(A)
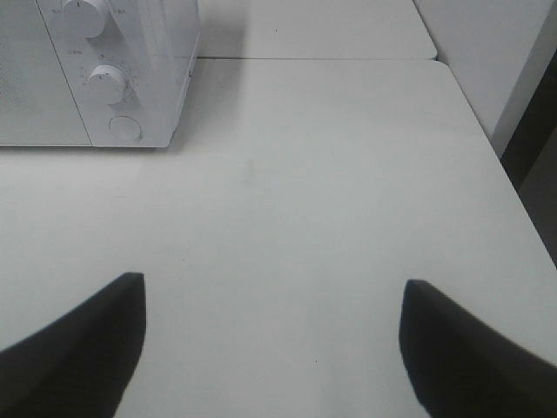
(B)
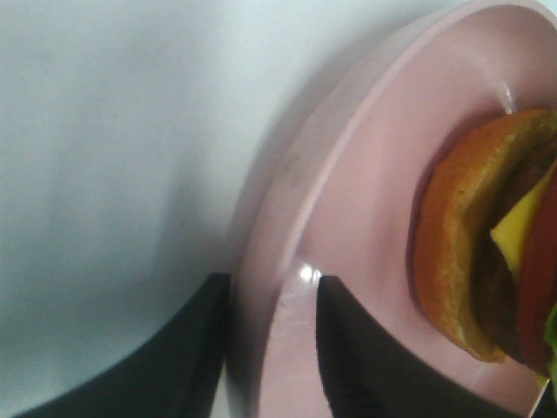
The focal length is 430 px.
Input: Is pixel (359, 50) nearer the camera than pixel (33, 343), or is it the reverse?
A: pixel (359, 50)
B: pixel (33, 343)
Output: B: pixel (33, 343)
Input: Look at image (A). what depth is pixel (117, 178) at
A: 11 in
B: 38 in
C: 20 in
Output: C: 20 in
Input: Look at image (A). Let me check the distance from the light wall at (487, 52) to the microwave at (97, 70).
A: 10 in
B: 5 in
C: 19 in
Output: C: 19 in
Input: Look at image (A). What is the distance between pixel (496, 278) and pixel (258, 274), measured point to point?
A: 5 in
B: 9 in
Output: B: 9 in
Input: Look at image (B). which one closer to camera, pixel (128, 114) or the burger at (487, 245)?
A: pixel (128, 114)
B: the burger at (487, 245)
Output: A: pixel (128, 114)
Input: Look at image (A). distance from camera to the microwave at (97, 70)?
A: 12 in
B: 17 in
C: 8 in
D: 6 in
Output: B: 17 in
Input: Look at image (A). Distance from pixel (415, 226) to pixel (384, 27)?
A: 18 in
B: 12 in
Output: A: 18 in
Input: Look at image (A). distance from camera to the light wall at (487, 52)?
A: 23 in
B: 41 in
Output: A: 23 in
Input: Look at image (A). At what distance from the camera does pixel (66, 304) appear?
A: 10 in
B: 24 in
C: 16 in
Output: C: 16 in
